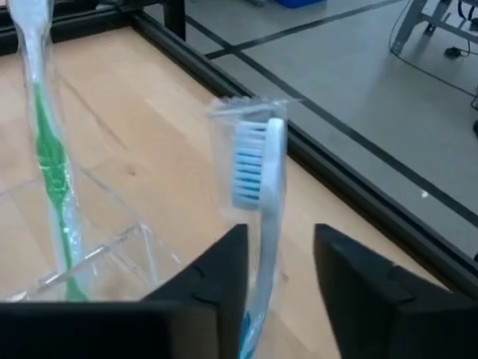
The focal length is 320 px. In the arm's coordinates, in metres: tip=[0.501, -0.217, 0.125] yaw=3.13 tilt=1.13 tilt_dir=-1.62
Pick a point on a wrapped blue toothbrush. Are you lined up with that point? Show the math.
Wrapped blue toothbrush: pixel (260, 189)
Going straight down, the gripper lands at: (280, 235)
Gap right in the image ≈ -0.008 m
Gap up in the image ≈ 0.003 m
Image right, in the arm's axes = (cos(yaw), sin(yaw)) = (cos(3.13), sin(3.13)) = (-1.000, 0.012)
Image up, in the arm's axes = (-sin(yaw), cos(yaw)) = (-0.012, -1.000)
Move = gap right · image right + gap up · image up = -0.008 · (-1.000, 0.012) + 0.003 · (-0.012, -1.000) = (0.008, -0.003) m
Goal = tip + move = (0.501, -0.217) + (0.008, -0.003) = (0.509, -0.220) m
Length of the move = √(0.008² + (-0.003)²) = 0.009 m
Lined up (within 0.02 m)? 0.009 < 0.02, so yes
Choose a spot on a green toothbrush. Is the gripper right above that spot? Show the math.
Green toothbrush: pixel (50, 150)
Going straight down, the gripper lands at: (280, 235)
Gap right in the image ≈ -0.104 m
Gap up in the image ≈ 0.054 m
Image right, in the arm's axes = (cos(yaw), sin(yaw)) = (cos(3.13), sin(3.13)) = (-1.000, 0.012)
Image up, in the arm's axes = (-sin(yaw), cos(yaw)) = (-0.012, -1.000)
Move = gap right · image right + gap up · image up = -0.104 · (-1.000, 0.012) + 0.054 · (-0.012, -1.000) = (0.103, -0.055) m
Goal = tip + move = (0.501, -0.217) + (0.103, -0.055) = (0.604, -0.272) m
Length of the move = √(0.103² + (-0.055)²) = 0.117 m
Lined up (within 0.02 m)? 0.117 ≥ 0.02, so no
